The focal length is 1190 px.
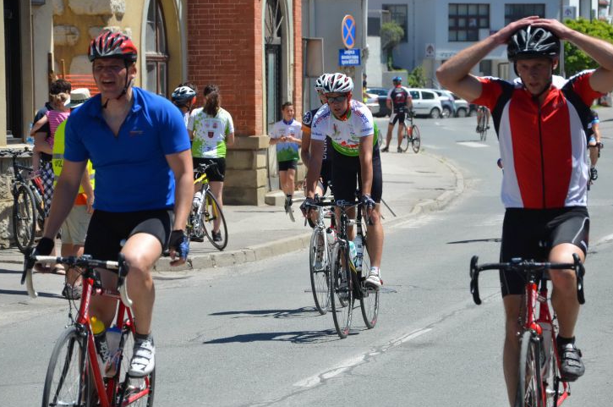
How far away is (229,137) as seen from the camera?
1500 cm

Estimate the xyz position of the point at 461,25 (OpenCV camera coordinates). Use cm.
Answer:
(1039, -1193, 7943)

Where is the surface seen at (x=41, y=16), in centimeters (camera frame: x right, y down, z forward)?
(-341, -240, 1536)

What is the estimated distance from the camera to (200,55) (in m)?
19.5

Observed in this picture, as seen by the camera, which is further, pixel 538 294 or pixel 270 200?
pixel 270 200

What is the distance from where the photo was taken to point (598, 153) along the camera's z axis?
14.4 meters

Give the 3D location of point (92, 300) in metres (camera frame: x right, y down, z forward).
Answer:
(-1.00, 0.46, 5.59)

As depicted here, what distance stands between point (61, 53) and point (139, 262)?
11.7 metres

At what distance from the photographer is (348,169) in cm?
938

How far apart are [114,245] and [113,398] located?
0.73 metres

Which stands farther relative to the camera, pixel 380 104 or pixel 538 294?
pixel 380 104

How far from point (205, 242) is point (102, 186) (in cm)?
949

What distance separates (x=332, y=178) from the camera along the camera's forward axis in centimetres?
946

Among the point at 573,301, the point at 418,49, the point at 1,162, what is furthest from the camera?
the point at 418,49

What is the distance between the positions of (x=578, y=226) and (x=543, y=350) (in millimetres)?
589

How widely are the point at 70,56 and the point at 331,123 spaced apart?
813 cm

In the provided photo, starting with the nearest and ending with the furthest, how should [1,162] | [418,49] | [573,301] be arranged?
[573,301] < [1,162] < [418,49]

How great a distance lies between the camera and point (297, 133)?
18.4m

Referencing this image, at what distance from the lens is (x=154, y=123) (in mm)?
5671

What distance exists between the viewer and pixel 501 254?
5.54 metres

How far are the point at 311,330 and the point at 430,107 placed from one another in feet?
173

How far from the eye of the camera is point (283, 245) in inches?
584

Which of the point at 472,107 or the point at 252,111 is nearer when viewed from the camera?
the point at 252,111
